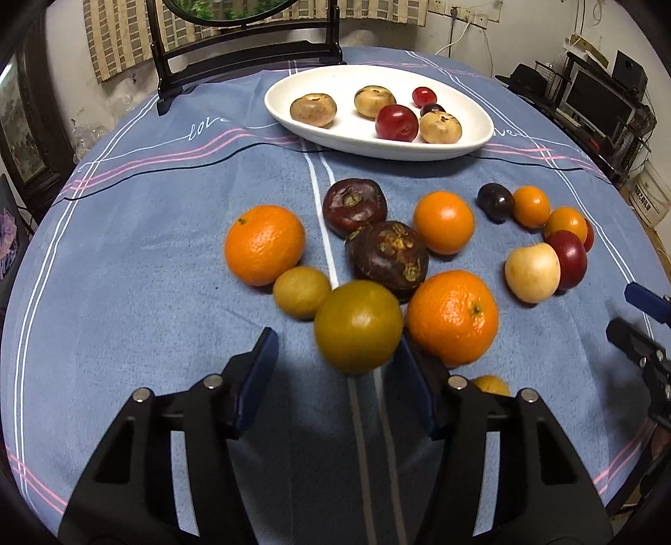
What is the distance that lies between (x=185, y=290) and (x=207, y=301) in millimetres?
19

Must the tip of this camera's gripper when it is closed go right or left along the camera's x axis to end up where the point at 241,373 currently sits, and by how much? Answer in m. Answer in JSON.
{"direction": "left", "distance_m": 0.033}

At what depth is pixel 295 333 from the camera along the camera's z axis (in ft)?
0.419

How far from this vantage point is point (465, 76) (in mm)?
396

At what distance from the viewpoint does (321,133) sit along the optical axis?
0.177 metres

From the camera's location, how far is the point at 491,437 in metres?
0.092

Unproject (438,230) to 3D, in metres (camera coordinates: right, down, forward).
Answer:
(0.059, -0.020, 0.138)

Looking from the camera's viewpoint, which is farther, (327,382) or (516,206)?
(516,206)

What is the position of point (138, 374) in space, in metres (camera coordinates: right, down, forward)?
(-0.115, 0.063, 0.108)

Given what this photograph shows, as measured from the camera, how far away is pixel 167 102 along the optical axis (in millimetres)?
326

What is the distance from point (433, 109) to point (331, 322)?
25.3 cm

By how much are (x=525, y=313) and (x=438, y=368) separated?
0.097 metres

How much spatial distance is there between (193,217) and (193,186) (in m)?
0.042

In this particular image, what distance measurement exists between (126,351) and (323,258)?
14.1cm

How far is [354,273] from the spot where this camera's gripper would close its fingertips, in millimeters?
33

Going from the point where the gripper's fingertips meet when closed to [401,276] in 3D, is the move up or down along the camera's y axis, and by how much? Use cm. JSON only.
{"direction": "up", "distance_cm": 2.9}

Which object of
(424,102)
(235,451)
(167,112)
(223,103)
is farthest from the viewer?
(167,112)

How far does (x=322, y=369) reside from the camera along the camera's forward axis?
11.8 cm

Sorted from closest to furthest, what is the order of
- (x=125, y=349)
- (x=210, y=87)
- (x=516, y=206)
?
(x=125, y=349), (x=516, y=206), (x=210, y=87)

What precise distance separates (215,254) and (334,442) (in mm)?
128

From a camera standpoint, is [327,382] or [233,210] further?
[233,210]

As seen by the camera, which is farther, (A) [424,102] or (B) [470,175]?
(A) [424,102]

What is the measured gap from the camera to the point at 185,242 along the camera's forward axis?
6.23 inches

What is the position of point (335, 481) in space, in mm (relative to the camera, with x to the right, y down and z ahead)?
(0, 97, 86)

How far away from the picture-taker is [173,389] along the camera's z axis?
106mm

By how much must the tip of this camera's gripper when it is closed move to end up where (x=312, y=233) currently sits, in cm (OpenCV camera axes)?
(-1.4, -5.5, 3.2)

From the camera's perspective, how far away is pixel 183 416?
0.061m
